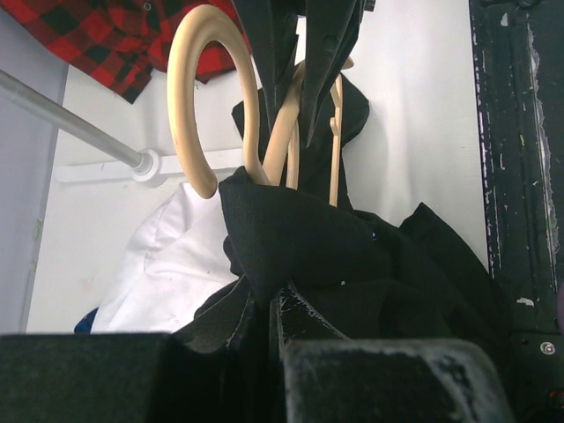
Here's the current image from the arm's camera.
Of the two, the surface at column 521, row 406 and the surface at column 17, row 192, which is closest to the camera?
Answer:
The surface at column 521, row 406
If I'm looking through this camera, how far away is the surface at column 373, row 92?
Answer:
About 18.6 in
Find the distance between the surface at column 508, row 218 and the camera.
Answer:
About 15.6 in
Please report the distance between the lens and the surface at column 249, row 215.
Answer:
About 4.7 in
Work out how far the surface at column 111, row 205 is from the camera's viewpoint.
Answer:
About 22.4 in
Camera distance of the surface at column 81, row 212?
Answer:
About 23.0 in
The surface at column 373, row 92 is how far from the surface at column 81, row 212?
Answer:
About 20.2 in
